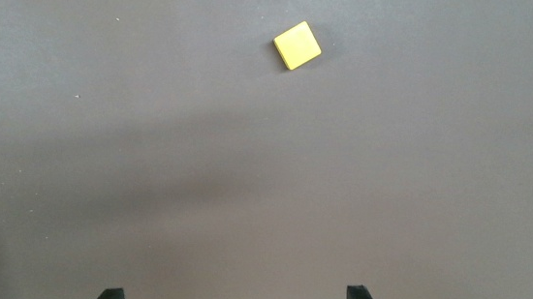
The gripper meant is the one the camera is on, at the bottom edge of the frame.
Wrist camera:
1. Gripper frame: the block's up/down offset from the tool axis? No need to be exact. Say it as you would aloud.
up seventeen centimetres
2. For alignment with the block, is a rightward move of the end effector required? (Y/N)
Y
3. How far must the end effector move forward until its tips are level with the block? No need to be exact. Say it as you would aloud.
thirty-nine centimetres
